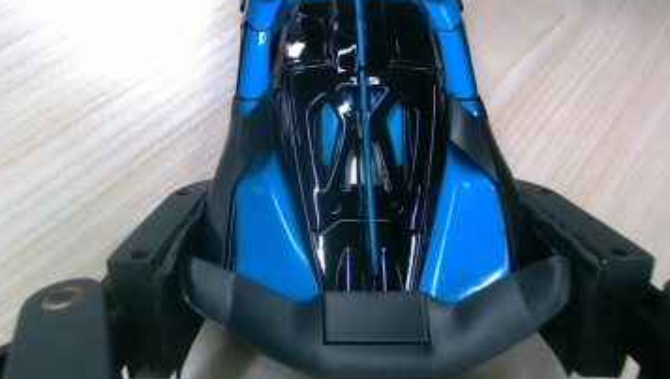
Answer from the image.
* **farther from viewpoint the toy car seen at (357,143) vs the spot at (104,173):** The spot at (104,173).
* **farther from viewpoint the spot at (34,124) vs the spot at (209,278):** The spot at (34,124).
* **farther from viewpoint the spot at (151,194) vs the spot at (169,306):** The spot at (151,194).
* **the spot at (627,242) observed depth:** 7 cm.
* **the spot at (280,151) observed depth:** 8 cm.
